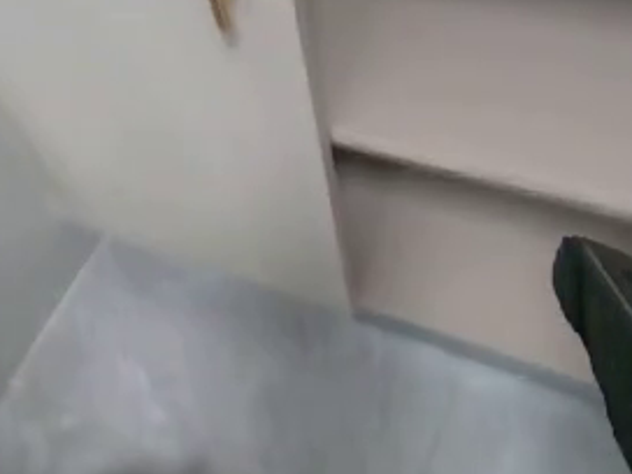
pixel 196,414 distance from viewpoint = 0.985 m.
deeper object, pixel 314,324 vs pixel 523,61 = Pixel 314,324.
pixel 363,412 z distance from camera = 0.942 m.
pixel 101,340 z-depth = 1.057 m.
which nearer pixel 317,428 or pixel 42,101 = Pixel 42,101.
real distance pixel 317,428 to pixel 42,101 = 0.510 m.
